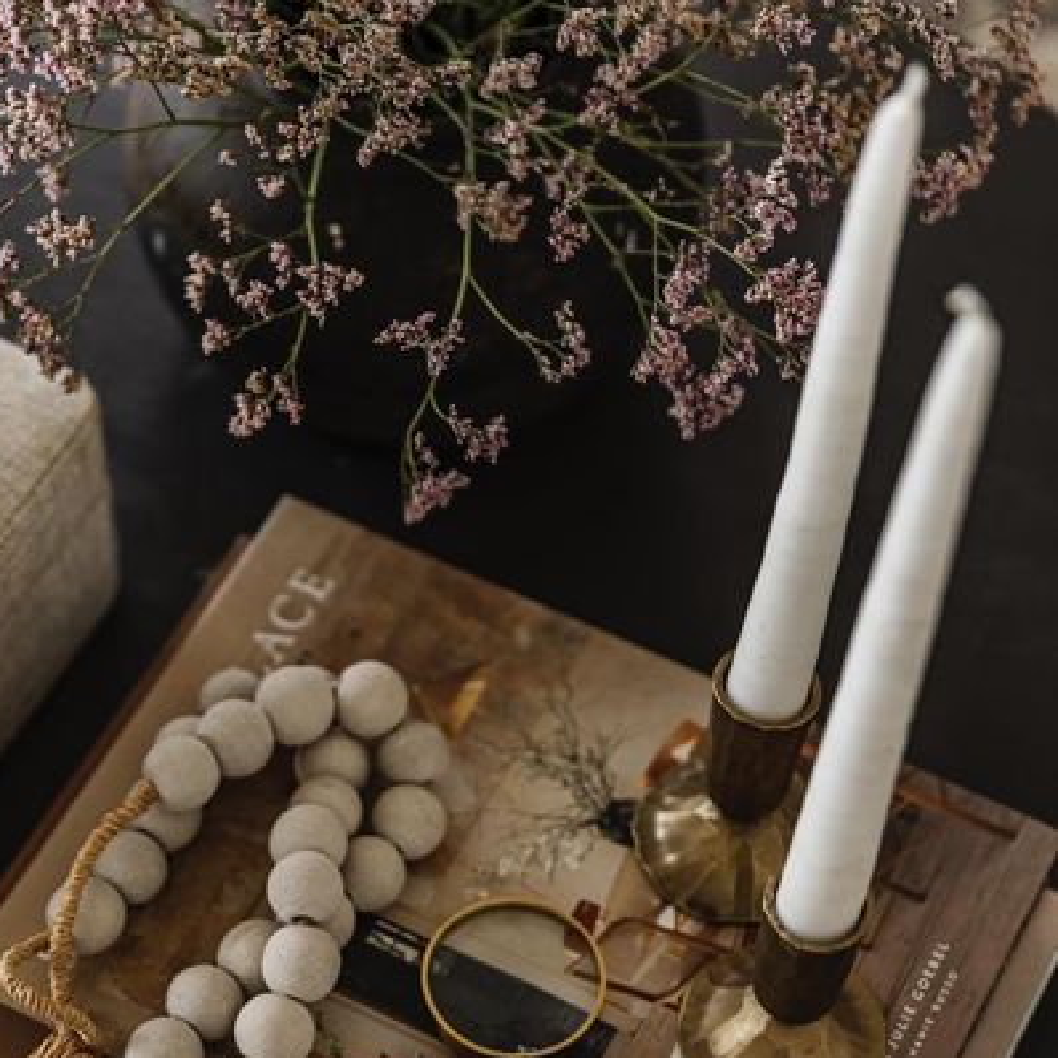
Q: Could you work out the distance between the brass candlestick holder at (x=727, y=812) and the dark ceramic vase at (x=397, y=280)?
A: 0.24 m
Q: Could you work out the distance between the magnifying glass at (x=519, y=1016) and the beaded garland at (x=206, y=992)?
A: 0.12 m
Q: Could you work out the distance between the white taper candle at (x=830, y=421) and the surface at (x=458, y=793)?
A: 0.34 m
Q: Could you work out the distance between the surface at (x=548, y=1011) and the surface at (x=434, y=859)?
A: 0.08 m
Q: Depth estimate for the beaded garland, please.
A: 1.31 m
